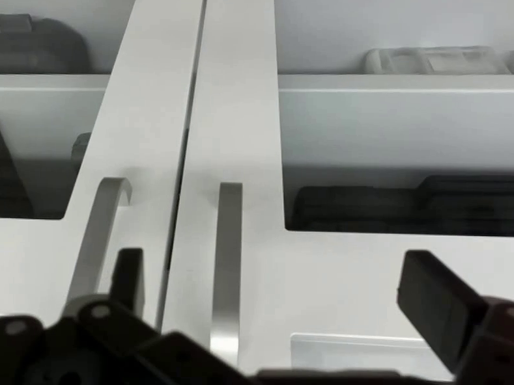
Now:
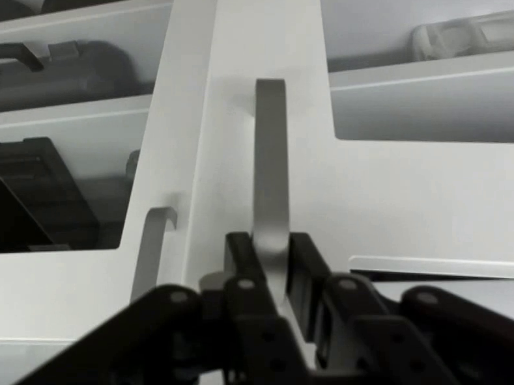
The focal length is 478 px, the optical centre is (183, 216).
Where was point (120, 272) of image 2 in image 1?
[63, 245]
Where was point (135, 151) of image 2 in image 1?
[85, 133]
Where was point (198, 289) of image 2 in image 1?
moved
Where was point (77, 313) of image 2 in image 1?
[7, 286]
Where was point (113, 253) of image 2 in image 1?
[55, 223]
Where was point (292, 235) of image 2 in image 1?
moved
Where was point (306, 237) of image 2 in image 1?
moved
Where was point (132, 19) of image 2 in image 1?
[92, 1]
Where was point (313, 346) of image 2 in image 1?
moved
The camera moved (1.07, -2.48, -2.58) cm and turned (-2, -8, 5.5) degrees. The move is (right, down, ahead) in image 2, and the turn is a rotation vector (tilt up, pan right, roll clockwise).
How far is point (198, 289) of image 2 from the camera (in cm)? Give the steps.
In image 1: it moved, so can't triangulate
Estimated depth ≈ 18.2 cm
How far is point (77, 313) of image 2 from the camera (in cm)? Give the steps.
In image 1: (7, 286)
Lens distortion: small
With the camera's turn undone = (7, 286) rotated by (2, 8, -5.5) degrees = (86, 279)
Parallax in y = 279 − 313 = -34 px
Pixels from centre = 279 − 216 = 63 px
Depth = (focal length × move down − pixels from centre × move ahead) ÷ parallax = (478 × (-2.48) − 63 × (-2.58)) ÷ (-34) = (-1185.44 − (-162.54)) ÷ (-34) = -1022.9 ÷ (-34) = 30.1 cm
